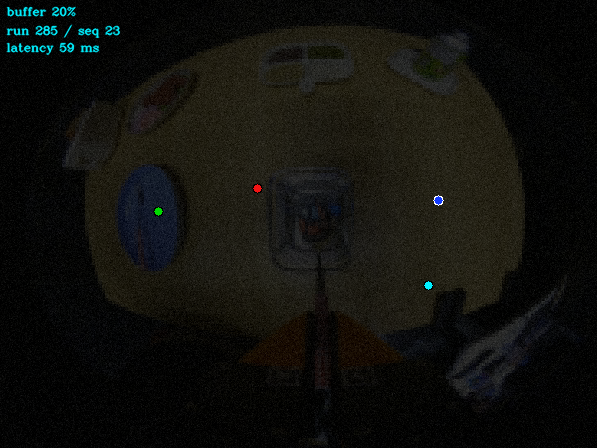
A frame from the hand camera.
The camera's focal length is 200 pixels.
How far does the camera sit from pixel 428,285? 25.3 centimeters
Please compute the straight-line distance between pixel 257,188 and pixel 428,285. 30.6 centimeters
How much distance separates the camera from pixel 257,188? 27.9 centimeters
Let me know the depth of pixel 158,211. 30.3 centimeters
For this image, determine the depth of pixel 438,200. 23.9 centimeters
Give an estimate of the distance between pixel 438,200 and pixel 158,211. 45.6 centimeters
